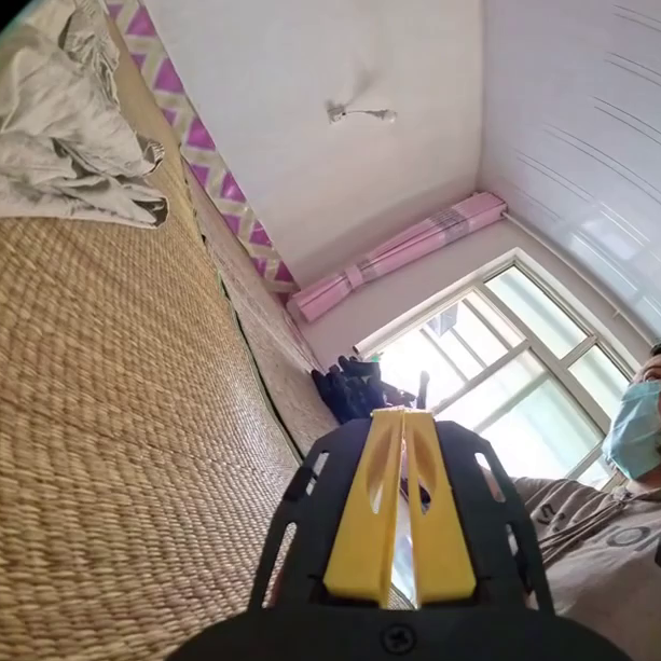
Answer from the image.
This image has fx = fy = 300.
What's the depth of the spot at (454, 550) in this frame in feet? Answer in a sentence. Measured from the camera, the spot at (454, 550) is 0.2 ft away.
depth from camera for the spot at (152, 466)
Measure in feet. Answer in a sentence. Along the camera's viewing axis, the spot at (152, 466) is 0.6 ft out.
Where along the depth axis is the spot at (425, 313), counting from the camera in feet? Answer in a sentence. Judging by eye, the spot at (425, 313) is 9.5 ft from the camera.
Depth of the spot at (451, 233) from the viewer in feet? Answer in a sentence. The z-distance from the camera to the spot at (451, 233) is 9.9 ft.
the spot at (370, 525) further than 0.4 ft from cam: No.
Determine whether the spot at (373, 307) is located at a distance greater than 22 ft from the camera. No.
